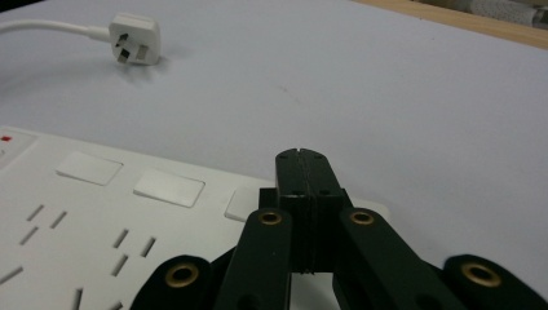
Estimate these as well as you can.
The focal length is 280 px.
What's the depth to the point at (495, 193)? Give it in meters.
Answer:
0.140
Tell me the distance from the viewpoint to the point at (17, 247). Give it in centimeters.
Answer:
10.8
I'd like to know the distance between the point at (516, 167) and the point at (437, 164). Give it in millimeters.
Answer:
41
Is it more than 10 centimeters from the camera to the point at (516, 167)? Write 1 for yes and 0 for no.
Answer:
1
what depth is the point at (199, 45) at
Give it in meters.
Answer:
0.262
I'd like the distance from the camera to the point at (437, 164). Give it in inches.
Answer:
6.0
